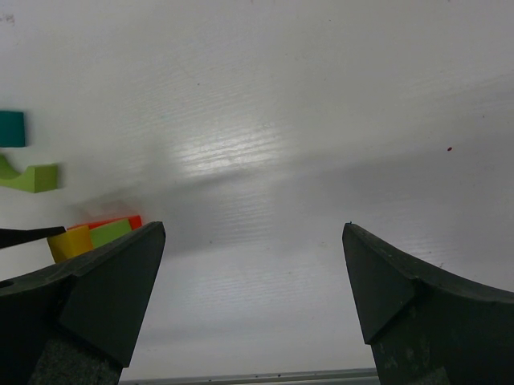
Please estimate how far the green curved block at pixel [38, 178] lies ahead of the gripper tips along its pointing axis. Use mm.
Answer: 114 millimeters
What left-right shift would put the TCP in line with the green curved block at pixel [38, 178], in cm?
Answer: left by 20.8 centimeters
